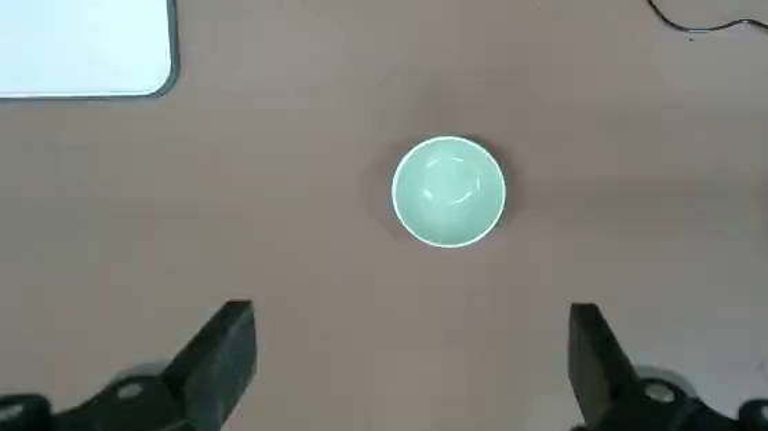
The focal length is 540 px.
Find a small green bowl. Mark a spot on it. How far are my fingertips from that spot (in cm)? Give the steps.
Where the fingertips would meet: pixel (415, 311), depth: about 15.6 cm
Small green bowl: pixel (448, 192), depth: about 61.2 cm
Ahead = object depth - fingertip depth = 61.2 - 15.6 = 45.6 cm
Right of the fingertips: about 1.4 cm
Down from the fingertips: about 1.1 cm
Straight-line distance = sqrt(ahead^2 + right^2 + down^2) = sqrt(45.6^2 + 1.4^2 + 1.1^2) = 45.6 cm
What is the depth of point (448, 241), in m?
0.590
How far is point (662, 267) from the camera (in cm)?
62.2
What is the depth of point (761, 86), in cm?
59.5
